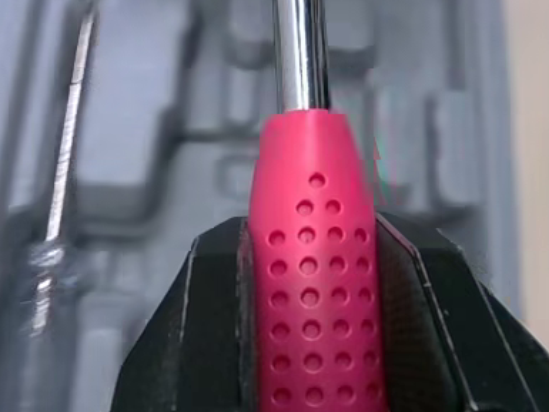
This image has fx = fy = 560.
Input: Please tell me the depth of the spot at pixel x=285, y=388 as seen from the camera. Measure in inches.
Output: Approx. 3.1 inches.
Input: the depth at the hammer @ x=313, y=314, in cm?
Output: Approx. 7.9 centimetres.
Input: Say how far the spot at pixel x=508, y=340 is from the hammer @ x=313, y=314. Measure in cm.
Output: Approx. 2.7 centimetres.
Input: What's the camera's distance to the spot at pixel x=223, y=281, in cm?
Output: Approx. 6.8 centimetres.
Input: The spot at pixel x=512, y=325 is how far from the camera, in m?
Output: Approx. 0.063 metres.
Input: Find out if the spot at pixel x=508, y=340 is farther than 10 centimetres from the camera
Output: No.
